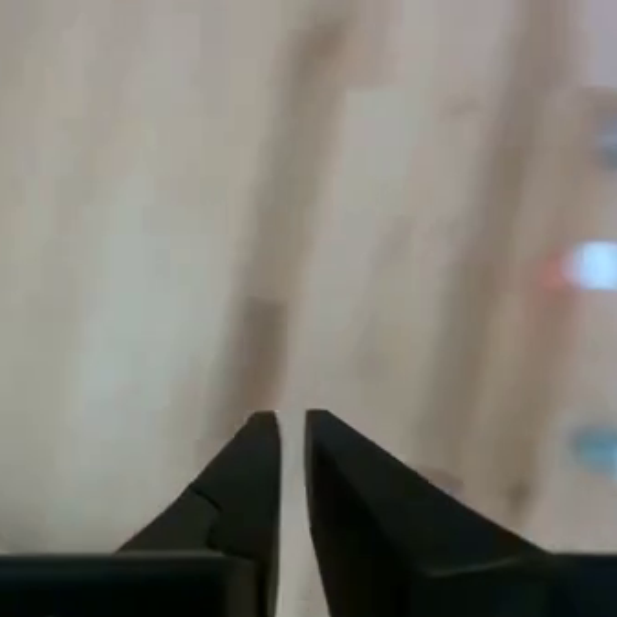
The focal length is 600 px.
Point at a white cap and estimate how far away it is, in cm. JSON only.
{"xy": [601, 266], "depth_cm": 31.7}
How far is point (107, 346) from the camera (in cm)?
39.6
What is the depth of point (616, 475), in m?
0.375
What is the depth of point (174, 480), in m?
0.392
